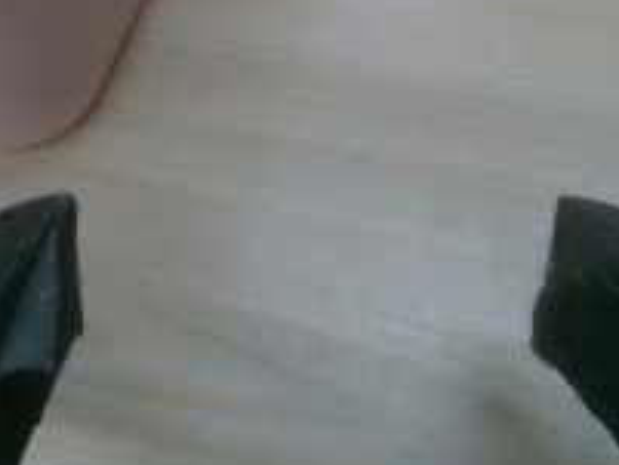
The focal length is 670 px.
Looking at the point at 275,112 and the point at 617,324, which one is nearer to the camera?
the point at 617,324

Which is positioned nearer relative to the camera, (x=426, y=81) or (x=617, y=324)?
(x=617, y=324)

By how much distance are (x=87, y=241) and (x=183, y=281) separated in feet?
0.08

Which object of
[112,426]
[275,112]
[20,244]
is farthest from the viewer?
[275,112]

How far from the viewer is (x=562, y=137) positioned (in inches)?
5.89

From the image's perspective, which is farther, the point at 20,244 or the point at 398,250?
the point at 398,250

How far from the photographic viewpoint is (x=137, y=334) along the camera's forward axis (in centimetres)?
13.2

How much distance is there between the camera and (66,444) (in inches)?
4.88

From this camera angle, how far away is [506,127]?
15.1cm

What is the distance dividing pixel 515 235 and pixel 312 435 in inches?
2.27

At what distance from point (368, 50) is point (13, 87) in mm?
82

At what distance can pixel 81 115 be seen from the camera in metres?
0.15

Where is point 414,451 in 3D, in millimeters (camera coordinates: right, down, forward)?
(18, 39, 123)

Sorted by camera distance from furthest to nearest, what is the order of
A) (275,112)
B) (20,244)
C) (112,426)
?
(275,112)
(112,426)
(20,244)

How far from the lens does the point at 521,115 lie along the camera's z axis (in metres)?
0.15

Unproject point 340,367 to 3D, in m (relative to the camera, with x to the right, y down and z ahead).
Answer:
(0.005, 0.025, 0.129)

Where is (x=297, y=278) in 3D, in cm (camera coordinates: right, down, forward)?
(-0.3, 0.9, 13.7)

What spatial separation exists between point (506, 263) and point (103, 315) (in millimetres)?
82

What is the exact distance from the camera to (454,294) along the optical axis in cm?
13.6

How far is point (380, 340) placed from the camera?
132 mm

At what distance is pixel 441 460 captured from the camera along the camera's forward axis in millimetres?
123

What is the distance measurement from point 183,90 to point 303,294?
59 mm
